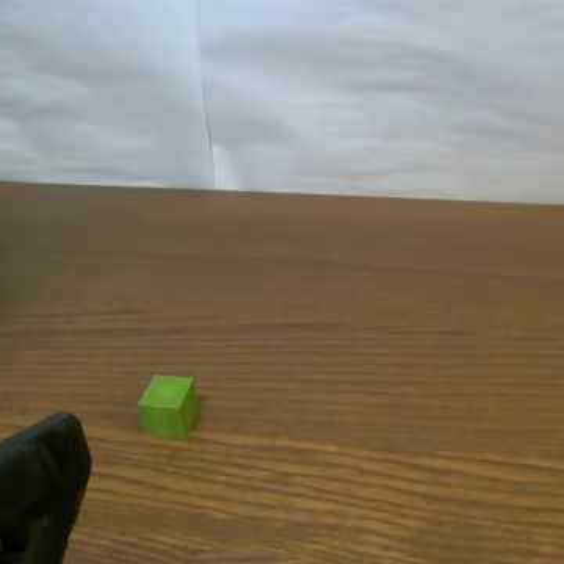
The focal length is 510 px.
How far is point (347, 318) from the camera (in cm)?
42.1
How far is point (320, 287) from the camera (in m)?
0.461
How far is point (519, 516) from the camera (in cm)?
27.3
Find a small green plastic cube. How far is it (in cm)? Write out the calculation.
Pixel: (169, 401)
Edges: (138, 402), (197, 409)
Apparent size = √((197 - 138)² + (409 - 402)²) = 59 px
Physical size ≈ 3.6 cm
Distance from the camera = focal length × physical size / apparent size = 510 × 3.6 / 59 = 31.1 cm
